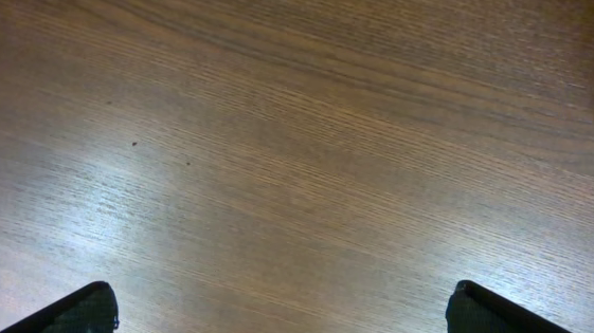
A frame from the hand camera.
Is it the case that point (483, 182) is closer to the camera than point (24, 276)? Write 1 for yes and 0 for no. -> 1
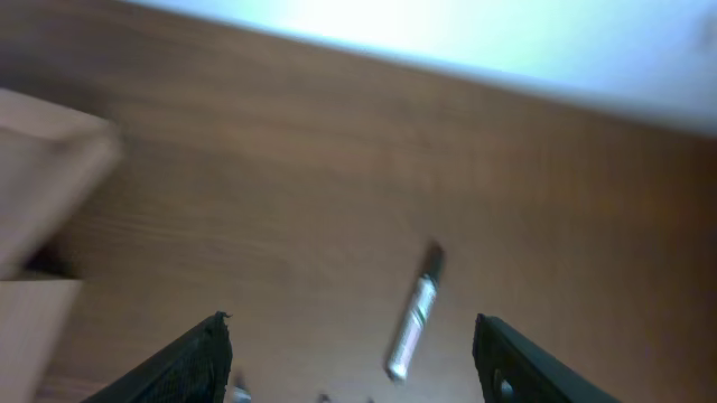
Is it the case that point (711, 196) is closer to the camera than point (63, 378)? Write 1 for yes and 0 for no. -> 0
